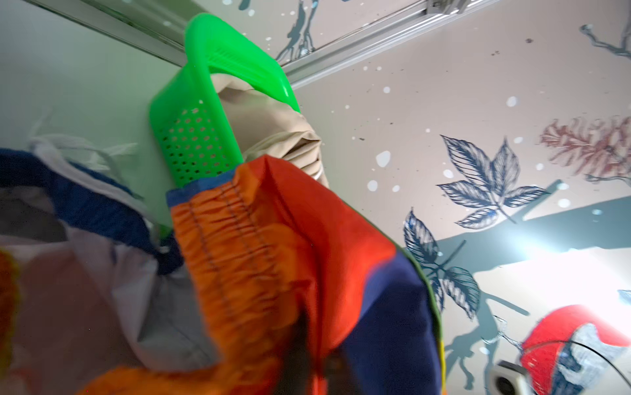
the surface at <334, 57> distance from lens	0.464m
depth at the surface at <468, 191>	0.467m
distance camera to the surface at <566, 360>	0.491m
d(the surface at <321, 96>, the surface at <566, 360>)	0.770m
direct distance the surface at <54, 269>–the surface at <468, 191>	0.586m
